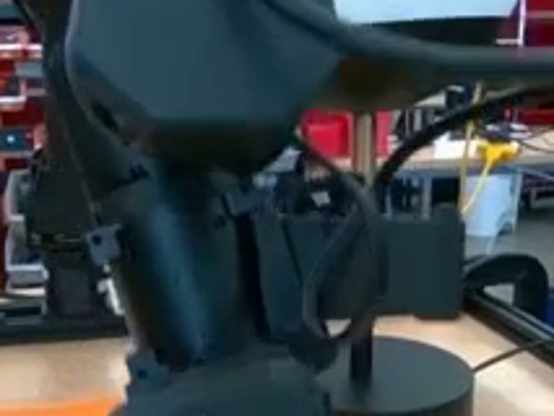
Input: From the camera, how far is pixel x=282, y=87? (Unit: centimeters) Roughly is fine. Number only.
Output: 20
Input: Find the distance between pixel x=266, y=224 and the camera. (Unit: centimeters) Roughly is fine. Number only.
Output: 27
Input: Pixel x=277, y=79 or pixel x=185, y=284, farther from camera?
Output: pixel x=185, y=284
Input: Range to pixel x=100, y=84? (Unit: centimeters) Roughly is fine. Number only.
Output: 19
